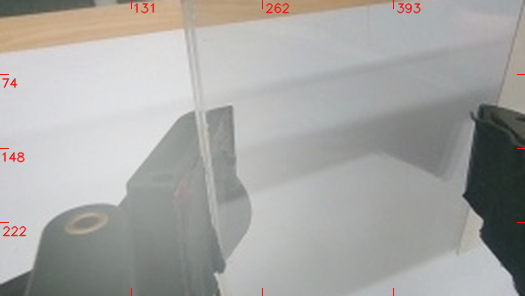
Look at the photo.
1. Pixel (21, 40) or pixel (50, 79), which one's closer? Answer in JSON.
{"answer": "pixel (50, 79)"}
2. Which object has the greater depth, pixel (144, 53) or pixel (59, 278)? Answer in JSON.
{"answer": "pixel (144, 53)"}
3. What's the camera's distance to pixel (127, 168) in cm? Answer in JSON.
{"answer_cm": 23}
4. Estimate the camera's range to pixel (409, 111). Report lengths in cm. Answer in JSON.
{"answer_cm": 10}
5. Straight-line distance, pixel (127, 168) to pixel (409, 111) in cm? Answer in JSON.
{"answer_cm": 17}
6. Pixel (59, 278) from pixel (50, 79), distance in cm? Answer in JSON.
{"answer_cm": 24}
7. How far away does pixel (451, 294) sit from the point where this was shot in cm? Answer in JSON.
{"answer_cm": 18}
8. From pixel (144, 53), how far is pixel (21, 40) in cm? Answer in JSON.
{"answer_cm": 9}
